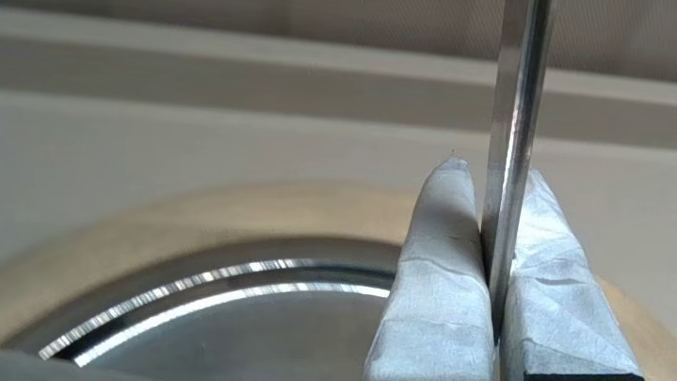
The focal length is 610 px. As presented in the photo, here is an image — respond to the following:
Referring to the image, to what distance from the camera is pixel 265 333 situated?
214 mm

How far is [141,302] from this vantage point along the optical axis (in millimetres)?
216

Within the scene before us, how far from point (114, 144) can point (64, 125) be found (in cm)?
2.4

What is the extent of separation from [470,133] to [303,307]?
0.126 metres

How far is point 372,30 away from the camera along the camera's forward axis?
0.284 meters

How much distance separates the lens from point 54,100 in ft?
0.956

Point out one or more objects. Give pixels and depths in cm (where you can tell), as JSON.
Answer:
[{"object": "lid", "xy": [219, 304], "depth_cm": 22.1}, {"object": "thin ladle handle", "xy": [521, 74]}]

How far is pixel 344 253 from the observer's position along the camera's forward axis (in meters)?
0.235

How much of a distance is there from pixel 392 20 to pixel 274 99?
0.212ft

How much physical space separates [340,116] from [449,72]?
0.055 meters

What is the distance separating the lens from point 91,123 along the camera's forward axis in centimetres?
28.4

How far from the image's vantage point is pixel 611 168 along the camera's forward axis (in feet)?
0.937

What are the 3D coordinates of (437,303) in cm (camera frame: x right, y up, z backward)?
(1.5, -1.7, -9.1)

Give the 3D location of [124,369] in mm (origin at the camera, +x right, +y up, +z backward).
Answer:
(-67, -57, -202)

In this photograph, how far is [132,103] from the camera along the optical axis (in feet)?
0.961
